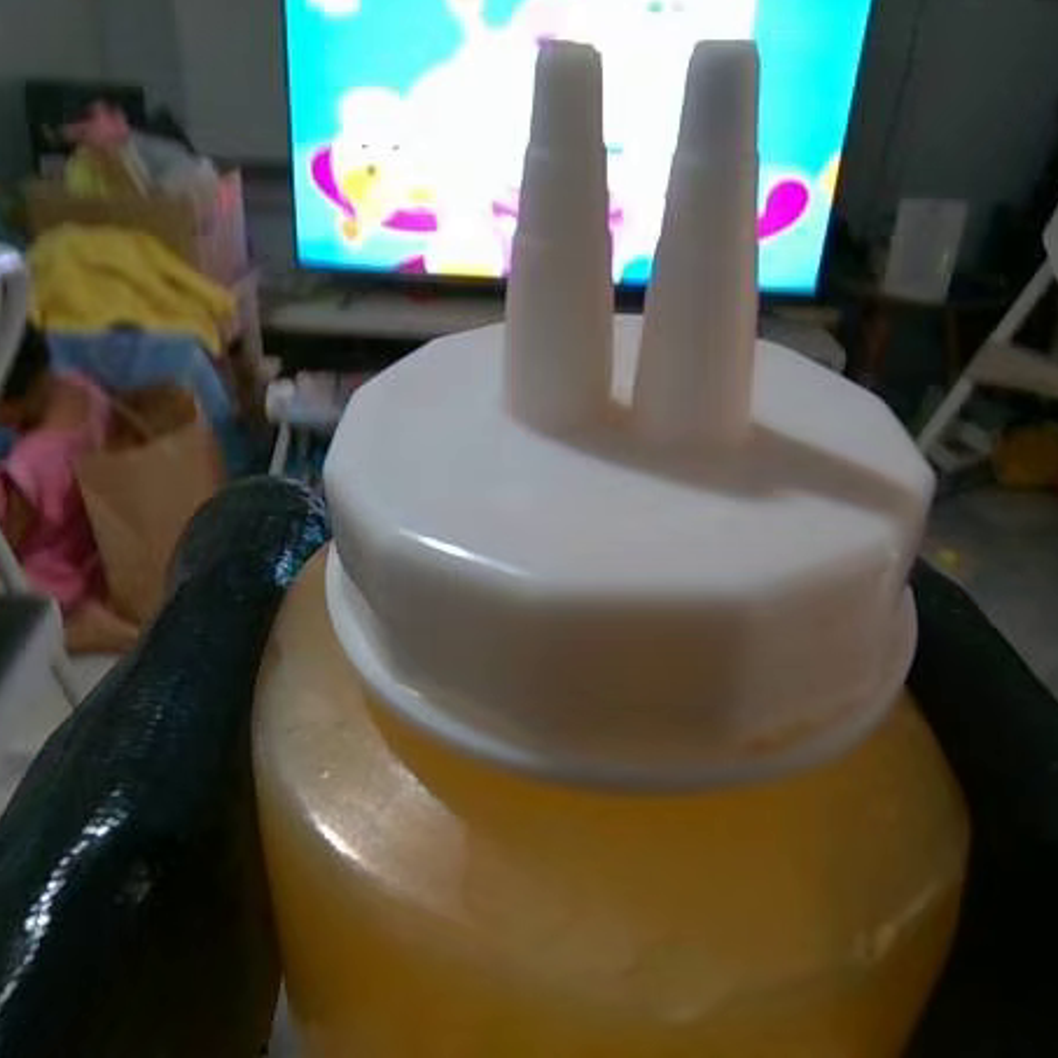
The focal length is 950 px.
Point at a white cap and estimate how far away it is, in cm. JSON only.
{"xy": [627, 615], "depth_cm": 5.4}
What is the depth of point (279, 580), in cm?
6.9
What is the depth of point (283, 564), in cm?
7.1
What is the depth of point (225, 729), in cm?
6.0
